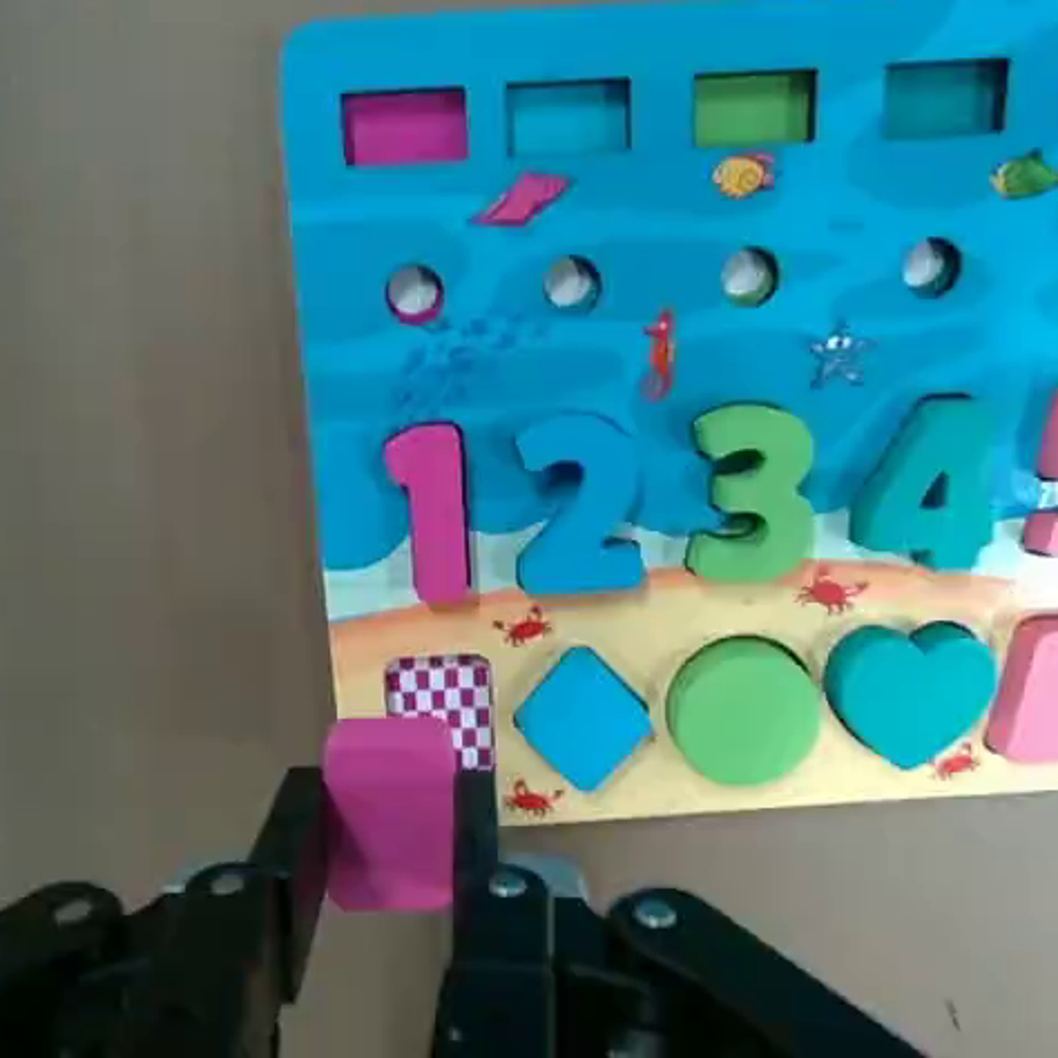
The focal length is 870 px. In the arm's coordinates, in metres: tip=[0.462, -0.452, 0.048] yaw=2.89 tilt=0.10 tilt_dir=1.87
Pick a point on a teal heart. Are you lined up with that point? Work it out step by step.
Teal heart: pixel (909, 695)
Going straight down, the gripper lands at: (393, 815)
Gap right in the image: about 0.119 m
Gap up in the image: about 0.003 m
Image right, in the arm's axes = (cos(yaw), sin(yaw)) = (cos(2.89), sin(2.89)) = (-0.969, 0.249)
Image up, in the arm's axes = (-sin(yaw), cos(yaw)) = (-0.249, -0.969)
Move = gap right * image right + gap up * image up = 0.119 * (-0.969, 0.249) + 0.003 * (-0.249, -0.969) = (-0.116, 0.027) m
Goal = tip + move = (0.462, -0.452) + (-0.116, 0.027) = (0.346, -0.425) m
Length of the move = sqrt((-0.116)^2 + 0.027^2) = 0.119 m
Lined up (within 0.02 m)? 0.119 >= 0.02, so no
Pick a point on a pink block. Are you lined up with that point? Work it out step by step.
Pink block: pixel (387, 768)
Going straight down, the gripper lands at: (393, 815)
Gap right in the image: about -0.001 m
Gap up in the image: about 0.013 m
Image right, in the arm's axes = (cos(yaw), sin(yaw)) = (cos(2.89), sin(2.89)) = (-0.969, 0.249)
Image up, in the arm's axes = (-sin(yaw), cos(yaw)) = (-0.249, -0.969)
Move = gap right * image right + gap up * image up = -0.001 * (-0.969, 0.249) + 0.013 * (-0.249, -0.969) = (-0.002, -0.013) m
Goal = tip + move = (0.462, -0.452) + (-0.002, -0.013) = (0.460, -0.465) m
Length of the move = sqrt((-0.002)^2 + (-0.013)^2) = 0.013 m
Lined up (within 0.02 m)? 0.013 < 0.02, so yes
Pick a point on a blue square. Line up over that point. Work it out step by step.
Blue square: pixel (581, 717)
Going straight down, the gripper lands at: (393, 815)
Gap right in the image: about 0.043 m
Gap up in the image: about -0.001 m
Image right, in the arm's axes = (cos(yaw), sin(yaw)) = (cos(2.89), sin(2.89)) = (-0.969, 0.249)
Image up, in the arm's axes = (-sin(yaw), cos(yaw)) = (-0.249, -0.969)
Move = gap right * image right + gap up * image up = 0.043 * (-0.969, 0.249) + (-0.001) * (-0.249, -0.969) = (-0.041, 0.012) m
Goal = tip + move = (0.462, -0.452) + (-0.041, 0.012) = (0.421, -0.440) m
Length of the move = sqrt((-0.041)^2 + 0.012^2) = 0.043 m
Lined up before moving (within 0.02 m)? 0.043 >= 0.02, so no
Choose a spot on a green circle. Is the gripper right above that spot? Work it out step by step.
Green circle: pixel (744, 706)
Going straight down, the gripper lands at: (393, 815)
Gap right in the image: about 0.080 m
Gap up in the image: about 0.001 m
Image right, in the arm's axes = (cos(yaw), sin(yaw)) = (cos(2.89), sin(2.89)) = (-0.969, 0.249)
Image up, in the arm's axes = (-sin(yaw), cos(yaw)) = (-0.249, -0.969)
Move = gap right * image right + gap up * image up = 0.080 * (-0.969, 0.249) + 0.001 * (-0.249, -0.969) = (-0.078, 0.019) m
Goal = tip + move = (0.462, -0.452) + (-0.078, 0.019) = (0.384, -0.433) m
Length of the move = sqrt((-0.078)^2 + 0.019^2) = 0.080 m
Lined up (within 0.02 m)? 0.080 >= 0.02, so no
